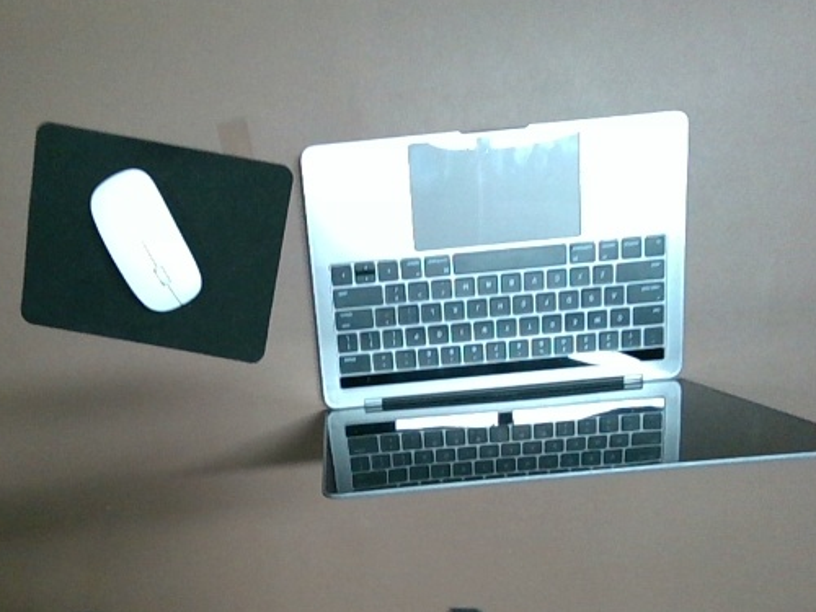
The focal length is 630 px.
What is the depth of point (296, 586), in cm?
57.6
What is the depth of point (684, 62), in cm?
48.4
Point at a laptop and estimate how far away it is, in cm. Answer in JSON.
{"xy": [500, 268], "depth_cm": 51.0}
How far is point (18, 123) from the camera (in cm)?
49.6
